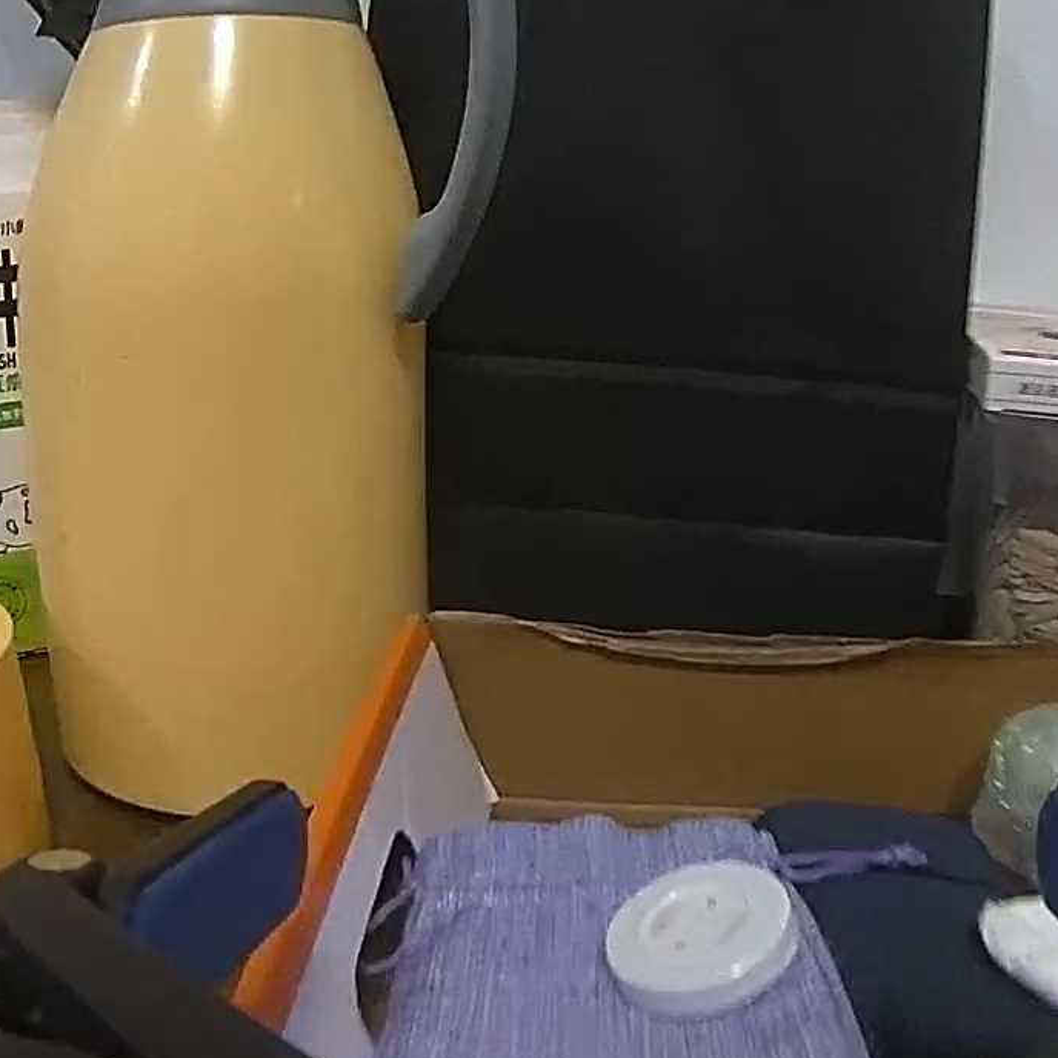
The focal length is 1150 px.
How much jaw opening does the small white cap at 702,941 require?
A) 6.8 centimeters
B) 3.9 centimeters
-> B) 3.9 centimeters
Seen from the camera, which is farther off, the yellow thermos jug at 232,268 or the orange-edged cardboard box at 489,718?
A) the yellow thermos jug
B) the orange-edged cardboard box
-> B) the orange-edged cardboard box
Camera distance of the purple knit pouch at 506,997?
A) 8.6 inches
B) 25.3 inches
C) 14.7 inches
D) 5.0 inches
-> A) 8.6 inches
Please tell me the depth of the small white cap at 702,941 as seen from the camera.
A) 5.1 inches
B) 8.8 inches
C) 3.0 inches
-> B) 8.8 inches
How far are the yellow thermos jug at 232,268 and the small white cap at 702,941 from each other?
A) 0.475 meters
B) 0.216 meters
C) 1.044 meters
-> B) 0.216 meters
